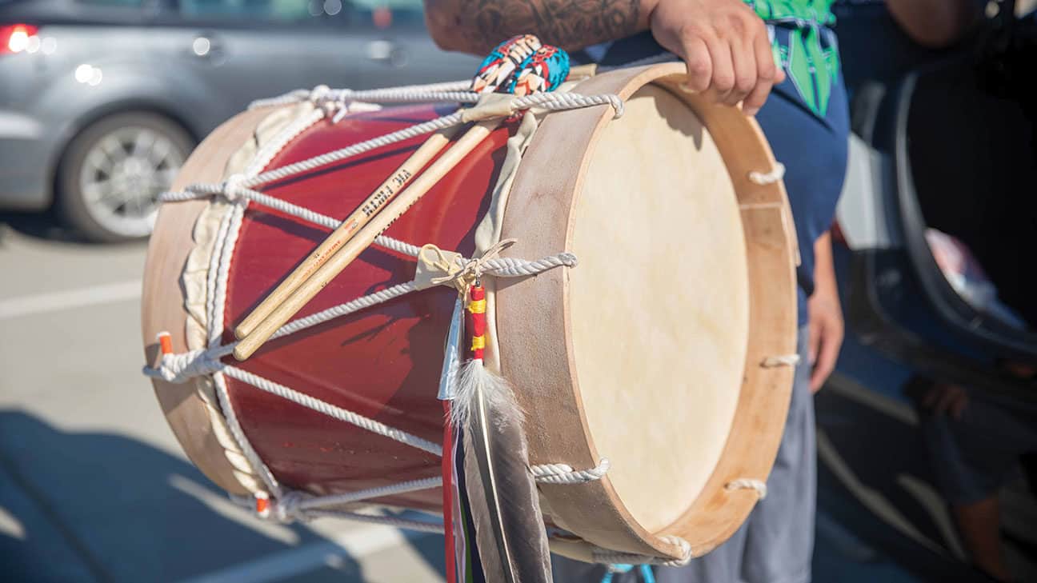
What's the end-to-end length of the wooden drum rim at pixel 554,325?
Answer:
36.9 centimetres end to end.
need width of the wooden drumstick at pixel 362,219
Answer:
About 1.2 centimetres, judging by the image.
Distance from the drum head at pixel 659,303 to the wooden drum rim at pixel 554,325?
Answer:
Roughly 22.5 centimetres in a straight line.
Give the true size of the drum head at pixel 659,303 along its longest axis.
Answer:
37.3 centimetres end to end.
